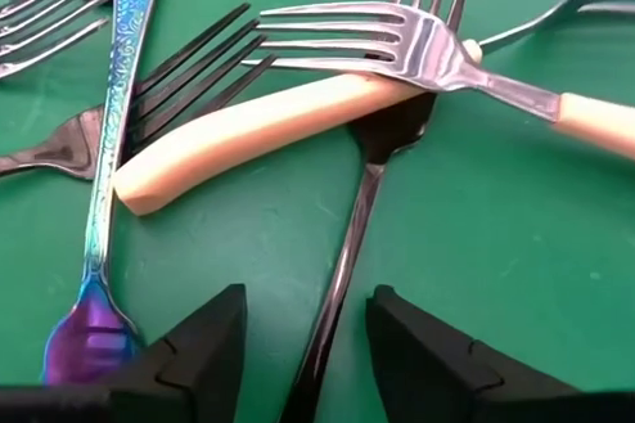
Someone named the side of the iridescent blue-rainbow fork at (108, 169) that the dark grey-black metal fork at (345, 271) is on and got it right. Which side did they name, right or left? right
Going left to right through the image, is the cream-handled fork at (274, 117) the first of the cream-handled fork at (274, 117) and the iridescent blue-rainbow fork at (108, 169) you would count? no
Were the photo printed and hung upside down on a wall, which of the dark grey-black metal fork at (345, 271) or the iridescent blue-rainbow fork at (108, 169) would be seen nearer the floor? the iridescent blue-rainbow fork
